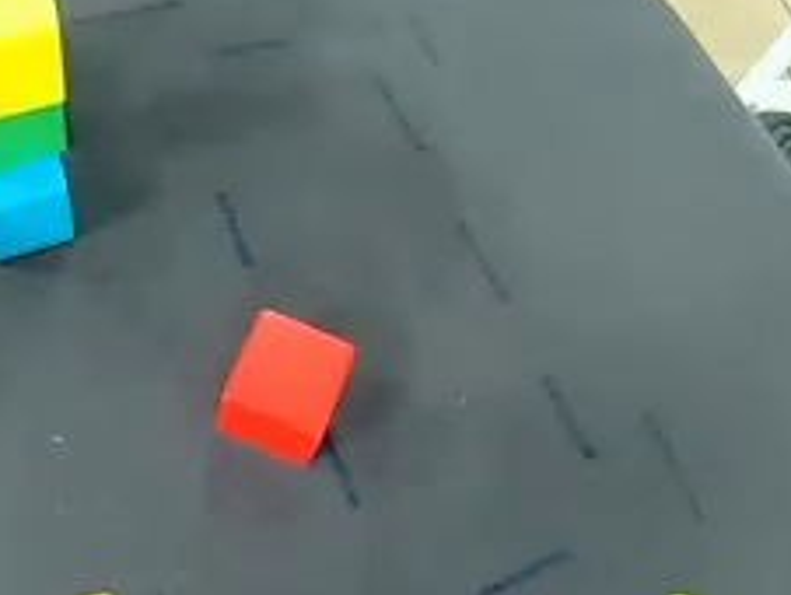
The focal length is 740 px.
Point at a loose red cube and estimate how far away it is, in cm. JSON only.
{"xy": [285, 390], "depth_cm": 20.2}
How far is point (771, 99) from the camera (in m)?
1.410
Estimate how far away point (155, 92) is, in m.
0.266
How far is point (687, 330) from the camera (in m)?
0.292
